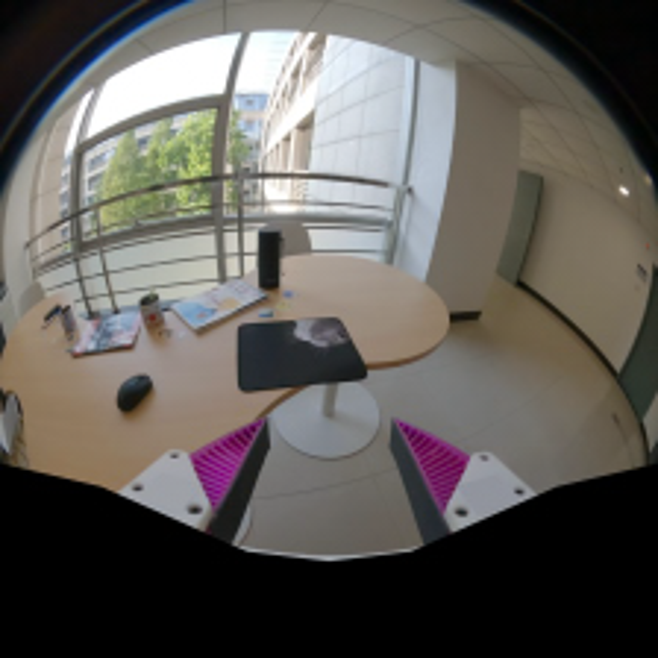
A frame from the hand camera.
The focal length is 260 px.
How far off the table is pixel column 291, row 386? 0 mm
